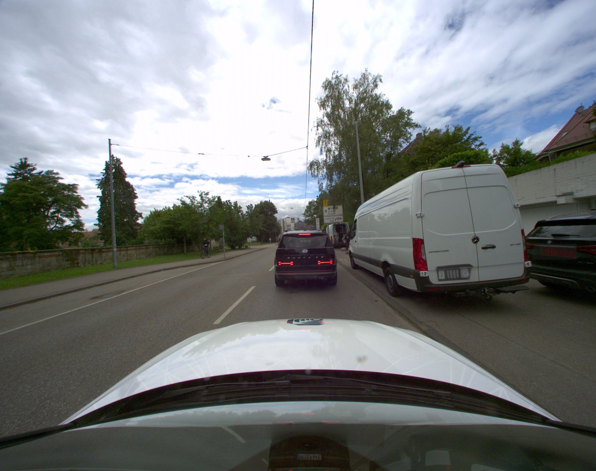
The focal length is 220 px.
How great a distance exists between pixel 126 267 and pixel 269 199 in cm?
4836

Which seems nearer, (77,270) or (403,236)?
(403,236)

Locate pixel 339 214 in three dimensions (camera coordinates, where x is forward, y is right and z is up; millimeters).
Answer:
(22876, 3815, 1980)

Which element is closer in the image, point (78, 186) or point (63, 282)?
point (63, 282)

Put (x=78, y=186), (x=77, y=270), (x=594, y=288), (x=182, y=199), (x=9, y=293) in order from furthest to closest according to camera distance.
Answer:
(x=78, y=186)
(x=182, y=199)
(x=77, y=270)
(x=9, y=293)
(x=594, y=288)

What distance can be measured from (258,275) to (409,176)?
6504mm

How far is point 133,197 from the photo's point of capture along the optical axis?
4731 cm

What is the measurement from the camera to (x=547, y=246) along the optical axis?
171 inches

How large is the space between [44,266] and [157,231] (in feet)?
37.6

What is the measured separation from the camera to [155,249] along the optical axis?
78.6 ft

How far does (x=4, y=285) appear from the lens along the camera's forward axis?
9371mm

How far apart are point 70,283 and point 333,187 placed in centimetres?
1925

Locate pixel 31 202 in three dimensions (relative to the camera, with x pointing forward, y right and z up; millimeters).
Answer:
(33136, -40264, 4677)

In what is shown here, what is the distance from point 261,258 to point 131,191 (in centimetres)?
4617

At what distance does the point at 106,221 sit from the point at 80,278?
42.1 m

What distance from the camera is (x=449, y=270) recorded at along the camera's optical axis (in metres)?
3.92

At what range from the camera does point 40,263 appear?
12.9 metres

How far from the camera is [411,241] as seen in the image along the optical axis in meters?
4.12

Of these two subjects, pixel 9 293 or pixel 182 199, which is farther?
pixel 182 199

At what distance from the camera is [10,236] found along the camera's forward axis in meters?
34.4

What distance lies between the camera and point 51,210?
40822 millimetres

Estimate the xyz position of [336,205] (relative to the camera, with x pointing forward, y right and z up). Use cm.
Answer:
(2521, 384, 319)

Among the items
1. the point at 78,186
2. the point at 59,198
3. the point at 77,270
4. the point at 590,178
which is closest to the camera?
the point at 590,178
